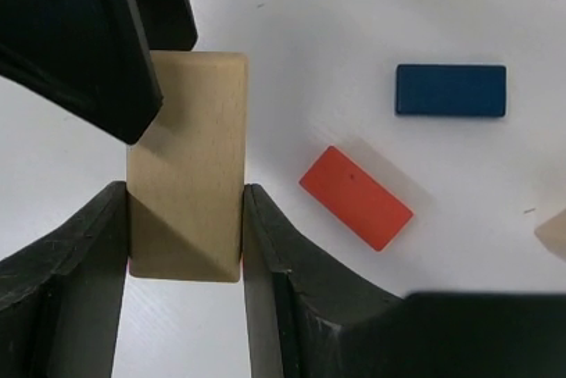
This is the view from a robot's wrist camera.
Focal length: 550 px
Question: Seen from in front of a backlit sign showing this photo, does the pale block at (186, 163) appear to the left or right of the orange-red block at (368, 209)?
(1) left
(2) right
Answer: (1) left

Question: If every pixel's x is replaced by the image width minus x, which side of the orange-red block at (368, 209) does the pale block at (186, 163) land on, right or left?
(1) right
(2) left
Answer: (1) right

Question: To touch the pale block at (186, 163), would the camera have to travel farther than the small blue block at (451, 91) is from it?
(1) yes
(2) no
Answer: (2) no

